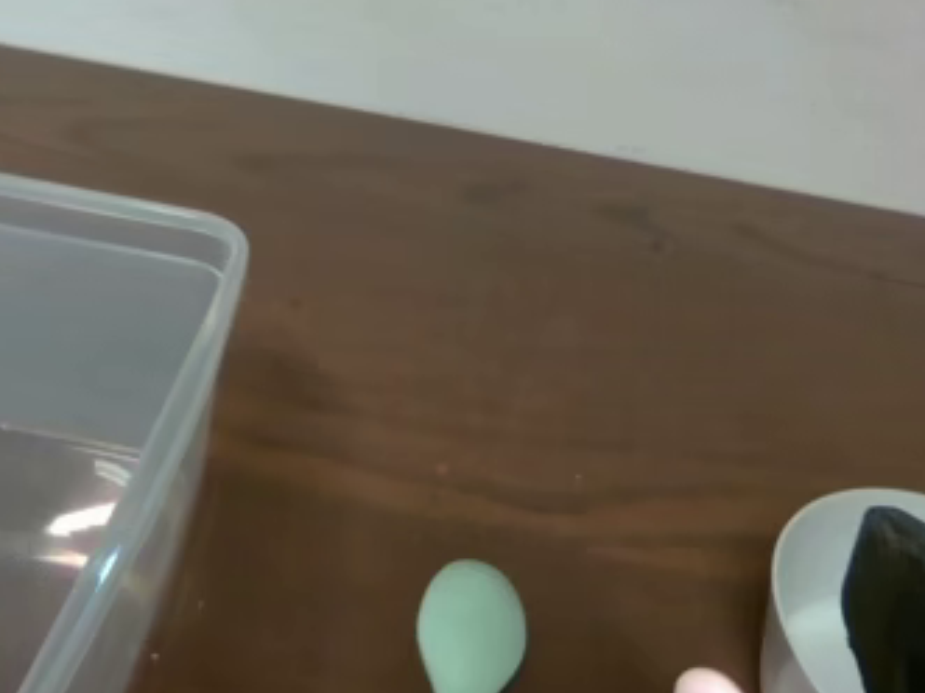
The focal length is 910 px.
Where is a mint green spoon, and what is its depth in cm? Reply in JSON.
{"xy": [473, 618], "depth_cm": 27.9}
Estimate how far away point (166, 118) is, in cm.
56.7
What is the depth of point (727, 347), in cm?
44.2
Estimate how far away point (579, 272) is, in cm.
48.1
